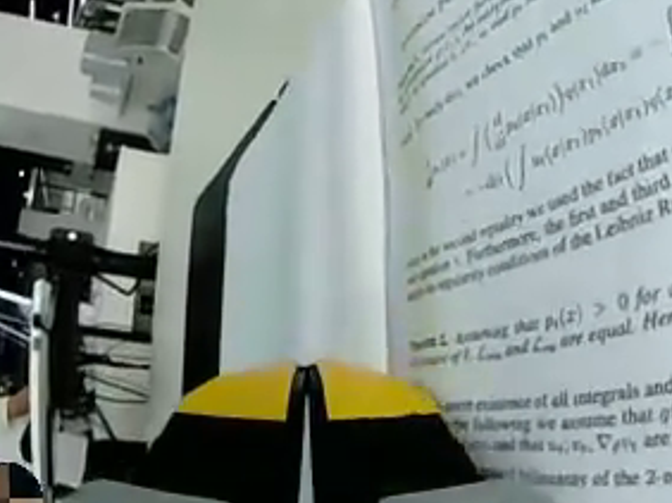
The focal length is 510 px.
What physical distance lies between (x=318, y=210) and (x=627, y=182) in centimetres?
11.8

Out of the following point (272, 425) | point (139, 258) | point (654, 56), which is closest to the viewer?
point (654, 56)

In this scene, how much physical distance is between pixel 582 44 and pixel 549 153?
2.1 cm

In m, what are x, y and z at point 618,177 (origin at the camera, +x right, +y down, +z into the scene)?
(0.045, -0.009, 0.070)

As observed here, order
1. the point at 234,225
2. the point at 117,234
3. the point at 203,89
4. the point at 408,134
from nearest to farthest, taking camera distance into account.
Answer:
the point at 408,134
the point at 234,225
the point at 203,89
the point at 117,234

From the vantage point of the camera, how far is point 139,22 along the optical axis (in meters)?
2.745

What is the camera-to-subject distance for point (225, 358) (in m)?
0.275

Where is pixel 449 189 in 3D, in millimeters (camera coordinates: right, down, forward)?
(25, -13, 107)

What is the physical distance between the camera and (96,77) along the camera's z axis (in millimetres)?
3391

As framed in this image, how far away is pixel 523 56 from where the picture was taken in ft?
0.289

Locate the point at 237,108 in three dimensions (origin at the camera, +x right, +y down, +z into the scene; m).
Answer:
(-0.068, -0.097, 0.330)

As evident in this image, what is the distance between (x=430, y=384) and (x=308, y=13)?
0.197 meters

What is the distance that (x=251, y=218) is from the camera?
0.261m

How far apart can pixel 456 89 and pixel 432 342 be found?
0.184 feet

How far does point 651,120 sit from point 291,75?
0.201m

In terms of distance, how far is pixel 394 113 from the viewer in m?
0.132

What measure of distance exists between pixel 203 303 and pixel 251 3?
0.742 feet

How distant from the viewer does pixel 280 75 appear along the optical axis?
25.6 centimetres

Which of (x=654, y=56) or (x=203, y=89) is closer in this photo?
(x=654, y=56)

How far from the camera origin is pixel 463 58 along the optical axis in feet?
0.343

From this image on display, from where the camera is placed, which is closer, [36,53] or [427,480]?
[427,480]

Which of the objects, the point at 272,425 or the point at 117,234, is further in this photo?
the point at 117,234

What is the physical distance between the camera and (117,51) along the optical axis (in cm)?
307.6
